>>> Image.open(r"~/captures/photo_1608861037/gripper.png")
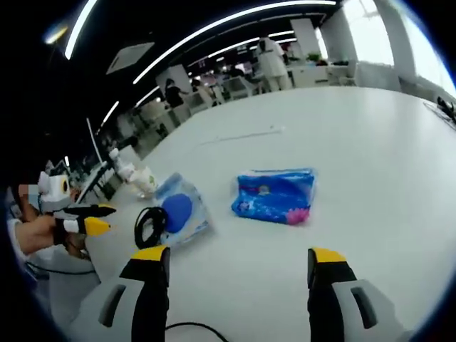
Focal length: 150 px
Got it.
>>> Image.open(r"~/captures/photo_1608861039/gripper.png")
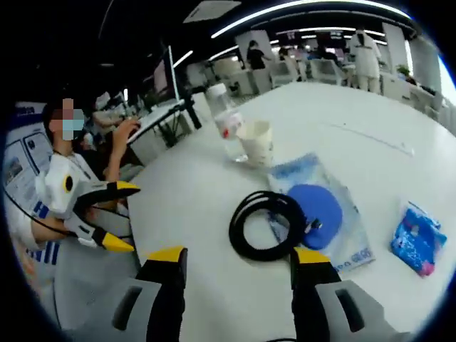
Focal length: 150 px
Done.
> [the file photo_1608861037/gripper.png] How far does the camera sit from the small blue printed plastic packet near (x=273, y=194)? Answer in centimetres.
24 cm
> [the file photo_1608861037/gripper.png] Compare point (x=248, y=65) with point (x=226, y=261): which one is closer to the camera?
Point (x=226, y=261)
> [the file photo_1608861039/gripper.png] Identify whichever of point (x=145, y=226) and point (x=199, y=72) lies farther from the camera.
Point (x=199, y=72)
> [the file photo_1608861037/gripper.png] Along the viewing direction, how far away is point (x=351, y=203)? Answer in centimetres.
18 cm
